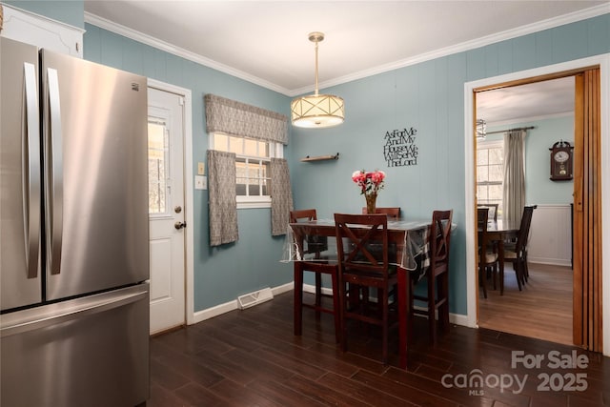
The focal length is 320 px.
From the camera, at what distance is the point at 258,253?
12.7 feet

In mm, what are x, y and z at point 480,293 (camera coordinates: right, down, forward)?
(2213, 1128, 4090)

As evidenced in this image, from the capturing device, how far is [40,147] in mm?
1415

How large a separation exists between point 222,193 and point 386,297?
195 centimetres

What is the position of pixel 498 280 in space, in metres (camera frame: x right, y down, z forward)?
(2.81, 1.12, 4.73)

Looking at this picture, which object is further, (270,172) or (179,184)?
(270,172)

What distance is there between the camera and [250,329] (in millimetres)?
3010

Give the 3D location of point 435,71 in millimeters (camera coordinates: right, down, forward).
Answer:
(1294, -1317, 3230)

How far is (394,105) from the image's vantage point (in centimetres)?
350

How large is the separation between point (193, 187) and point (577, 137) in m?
3.34

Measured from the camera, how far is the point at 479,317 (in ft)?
10.5

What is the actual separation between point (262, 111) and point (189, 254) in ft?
6.10

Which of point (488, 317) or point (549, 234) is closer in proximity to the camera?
point (488, 317)

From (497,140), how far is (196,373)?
249 inches

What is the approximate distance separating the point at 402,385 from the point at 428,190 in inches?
74.5

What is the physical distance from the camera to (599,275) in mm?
2510

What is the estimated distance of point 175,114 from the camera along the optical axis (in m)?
3.09

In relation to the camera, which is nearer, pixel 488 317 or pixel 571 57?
pixel 571 57

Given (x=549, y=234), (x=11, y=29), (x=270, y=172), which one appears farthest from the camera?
(x=549, y=234)

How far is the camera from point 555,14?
100 inches

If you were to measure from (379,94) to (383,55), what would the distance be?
0.43m

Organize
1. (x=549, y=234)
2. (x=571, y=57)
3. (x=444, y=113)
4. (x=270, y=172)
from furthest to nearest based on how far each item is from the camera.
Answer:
(x=549, y=234)
(x=270, y=172)
(x=444, y=113)
(x=571, y=57)

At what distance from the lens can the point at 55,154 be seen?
1.42m
